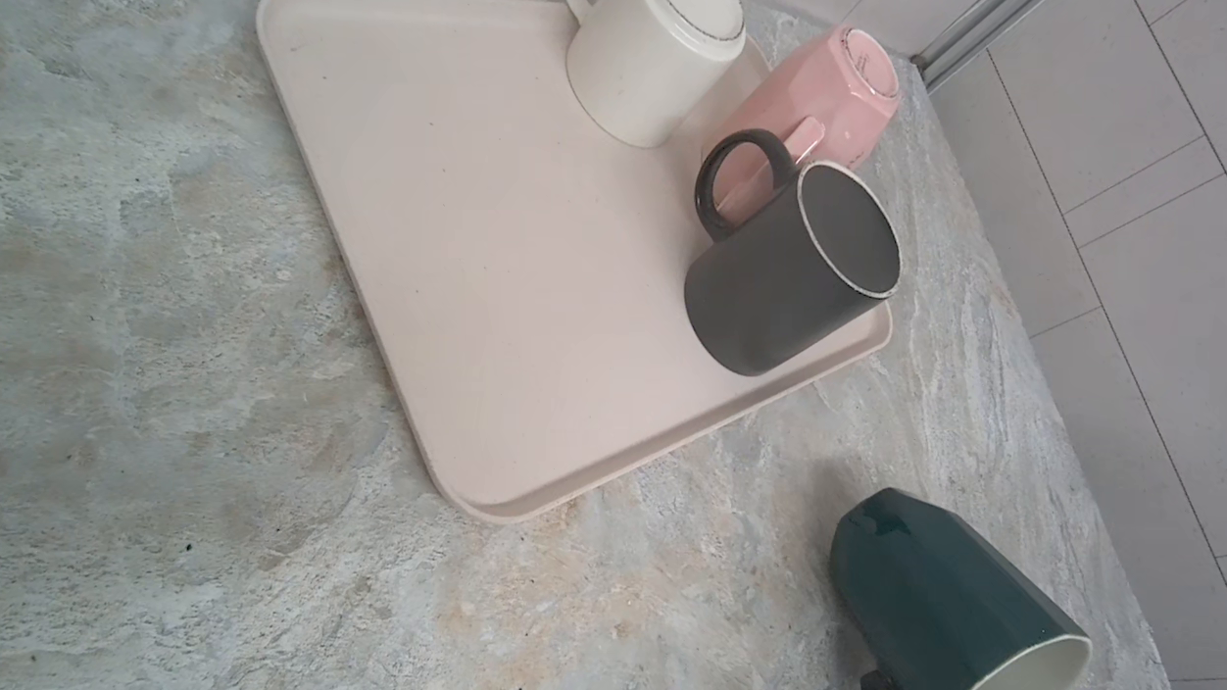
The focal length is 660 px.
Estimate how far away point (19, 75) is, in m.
0.254
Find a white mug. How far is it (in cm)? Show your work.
Pixel: (655, 46)
Edges: (573, 38), (744, 29)
Apparent span = sqrt((744 - 573)^2 + (38 - 29)^2) = 171 px
Physical span: about 10.2 cm
Distance = focal length * physical span / apparent span = 660 * 10.2 / 171 = 39.4 cm
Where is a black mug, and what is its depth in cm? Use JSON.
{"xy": [798, 271], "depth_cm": 33.7}
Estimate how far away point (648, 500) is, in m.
0.341
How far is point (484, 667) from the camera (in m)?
0.272
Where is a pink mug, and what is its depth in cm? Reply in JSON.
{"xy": [824, 103], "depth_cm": 38.1}
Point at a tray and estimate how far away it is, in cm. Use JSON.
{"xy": [517, 233], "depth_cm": 35.1}
